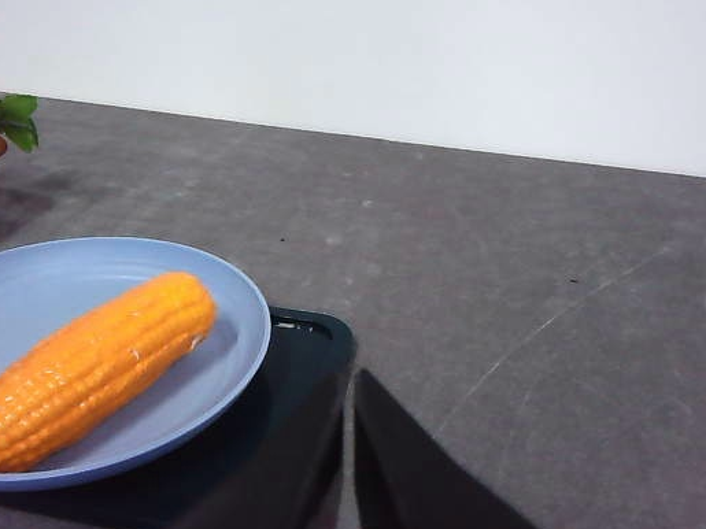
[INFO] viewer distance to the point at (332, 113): 75.7 centimetres.
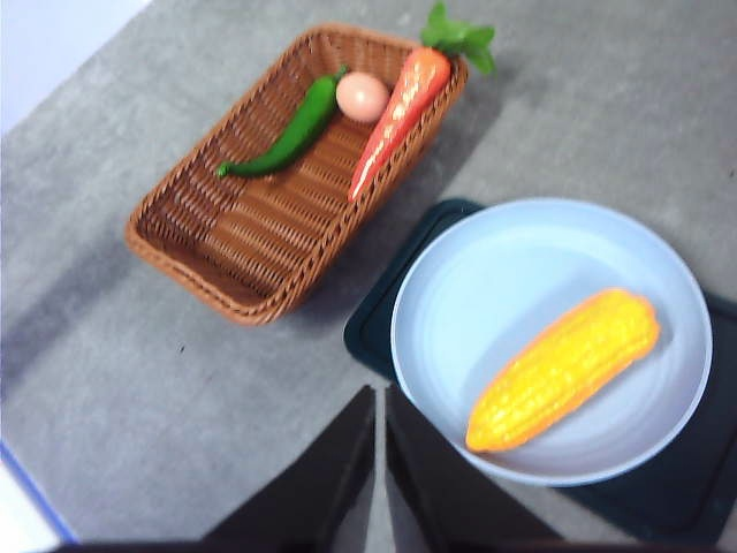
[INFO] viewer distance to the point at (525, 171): 45.3 centimetres.
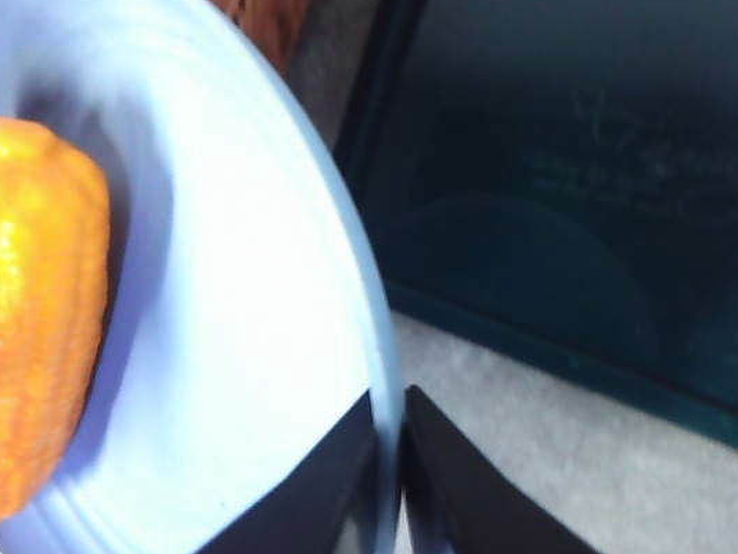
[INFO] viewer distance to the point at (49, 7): 15.9 centimetres.
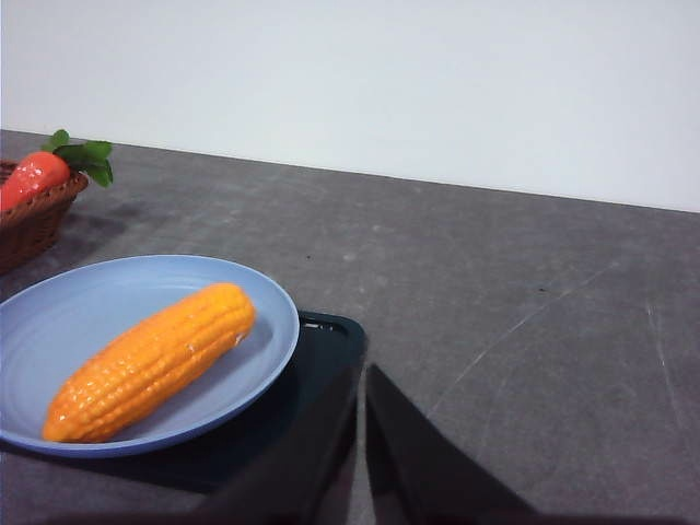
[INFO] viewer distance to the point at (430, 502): 6.6 centimetres.
